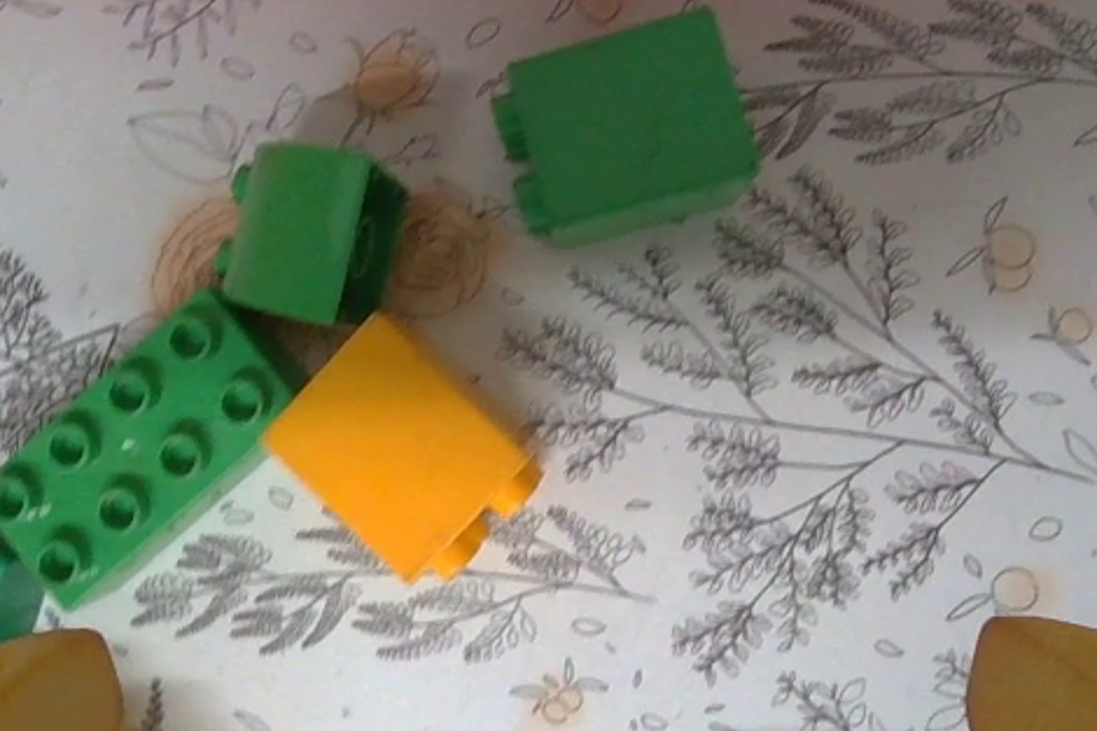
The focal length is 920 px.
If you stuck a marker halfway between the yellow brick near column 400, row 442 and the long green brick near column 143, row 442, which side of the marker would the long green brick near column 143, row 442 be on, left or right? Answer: left
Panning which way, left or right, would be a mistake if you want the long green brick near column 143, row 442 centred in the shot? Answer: right
